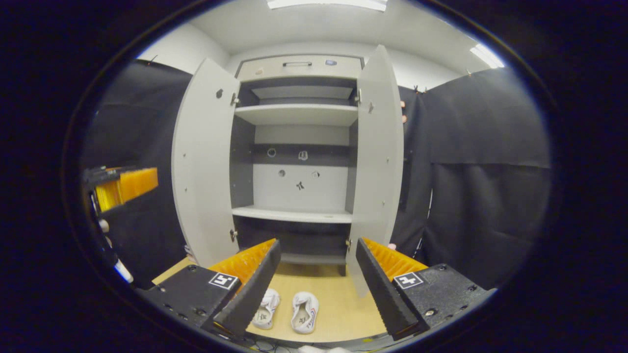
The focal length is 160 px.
Operator: distance camera the surface at (372, 94)
A: 0.84 m
B: 0.23 m
C: 0.36 m
D: 0.55 m
Robot: C: 0.36 m
Operator: distance camera the surface at (430, 185)
A: 0.70 m
B: 0.34 m
C: 1.00 m
D: 0.49 m
Robot: C: 1.00 m
Operator: distance camera the surface at (350, 159)
A: 0.75 m
B: 0.40 m
C: 2.62 m
D: 1.41 m
Robot: A: 0.75 m
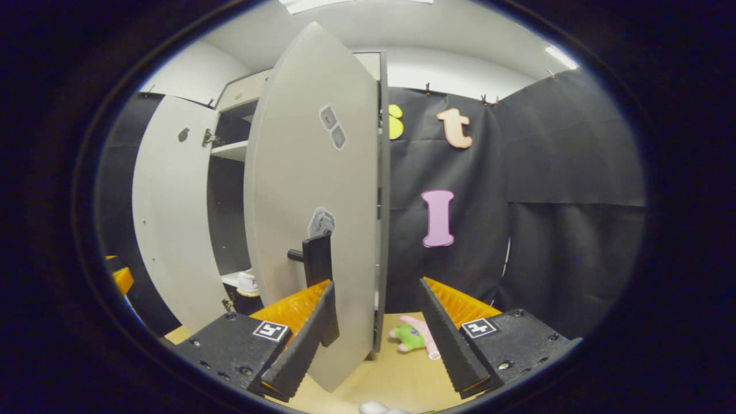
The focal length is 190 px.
Operator: distance camera the surface at (489, 301)
A: 2.58 m
B: 1.24 m
C: 0.86 m
D: 1.79 m
Robot: C: 0.86 m
Operator: distance camera the surface at (374, 323)
A: 0.39 m
B: 0.79 m
Robot: A: 0.39 m
Operator: distance camera the surface at (412, 163)
A: 0.10 m
B: 0.21 m
C: 0.43 m
D: 0.91 m
Robot: D: 0.91 m
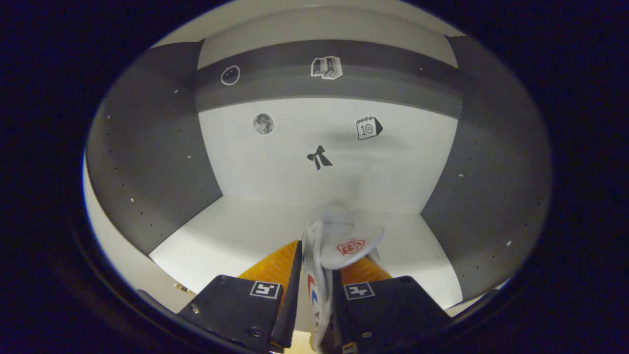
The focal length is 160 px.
Operator: distance camera the surface at (213, 234)
A: 0.23 m
B: 0.46 m
Robot: A: 0.23 m
Operator: distance camera the surface at (244, 73)
A: 0.18 m
B: 0.27 m
C: 0.39 m
D: 0.12 m
Robot: A: 0.18 m
Operator: distance camera the surface at (334, 196)
A: 0.31 m
B: 0.19 m
C: 0.49 m
Robot: A: 0.31 m
